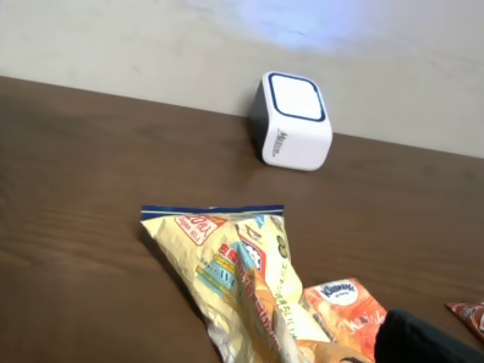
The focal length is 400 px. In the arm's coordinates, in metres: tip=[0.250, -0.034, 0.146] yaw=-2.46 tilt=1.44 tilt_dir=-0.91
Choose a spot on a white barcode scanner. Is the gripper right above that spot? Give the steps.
White barcode scanner: pixel (289, 119)
Going straight down, the gripper lands: below the image
Offset right in the image ~ 0.151 m
Offset up in the image ~ 0.403 m
Image right, in the arm's axes = (cos(yaw), sin(yaw)) = (cos(-2.46), sin(-2.46)) = (-0.777, -0.630)
Image up, in the arm's axes = (-sin(yaw), cos(yaw)) = (0.630, -0.777)
Move = offset right * image right + offset up * image up = 0.151 * (-0.777, -0.630) + 0.403 * (0.630, -0.777) = (0.137, -0.408) m
Goal = tip + move = (0.250, -0.034) + (0.137, -0.408) = (0.387, -0.442) m
Length of the move = sqrt(0.137**2 + (-0.408)**2) = 0.430 m
Lined up (within 0.02 m)? 0.430 >= 0.02, so no
